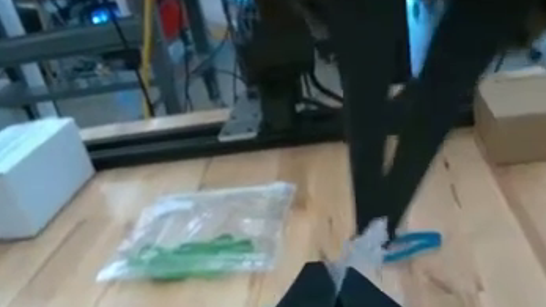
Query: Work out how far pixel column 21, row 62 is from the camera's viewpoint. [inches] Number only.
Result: 94
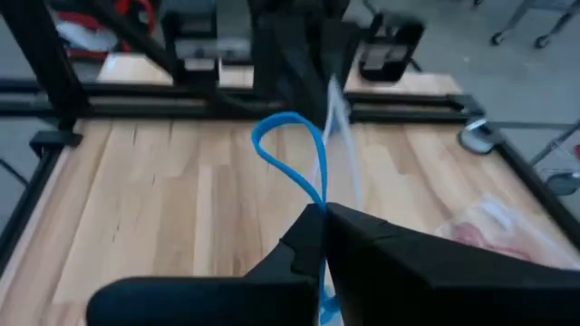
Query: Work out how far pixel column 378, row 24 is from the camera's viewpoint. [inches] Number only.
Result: 9
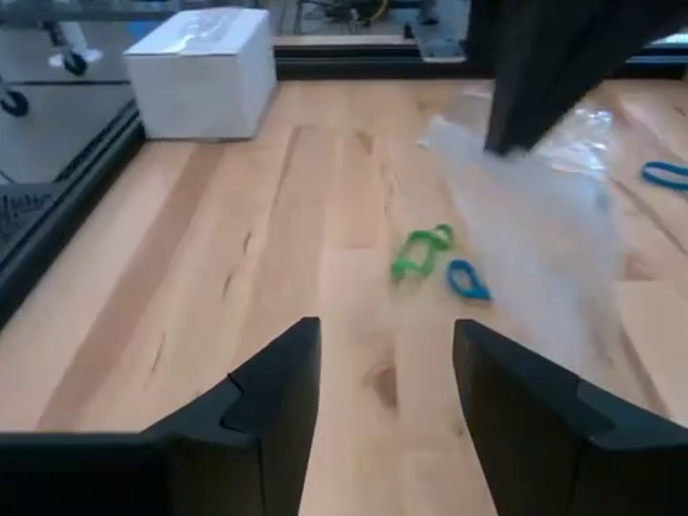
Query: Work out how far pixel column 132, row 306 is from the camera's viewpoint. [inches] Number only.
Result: 11
